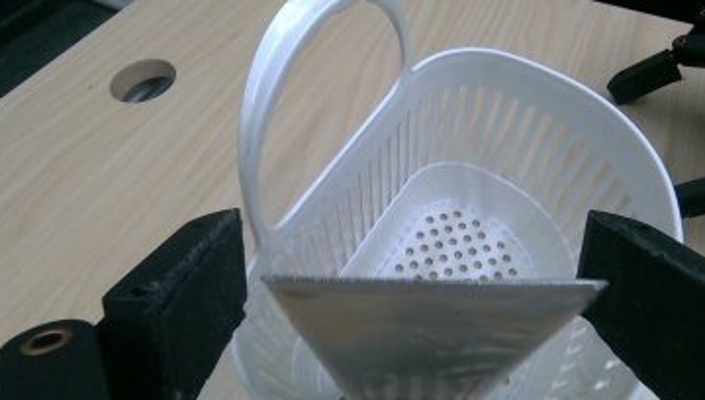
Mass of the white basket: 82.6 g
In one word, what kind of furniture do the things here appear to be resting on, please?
Table
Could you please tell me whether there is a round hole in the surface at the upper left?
Yes, there is a round hole in the surface there.
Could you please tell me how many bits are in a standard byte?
Eight bits
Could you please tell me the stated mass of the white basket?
The stated mass of the white basket is 82.6 g.
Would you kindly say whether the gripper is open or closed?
It is open.
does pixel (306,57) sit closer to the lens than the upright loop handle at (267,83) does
no
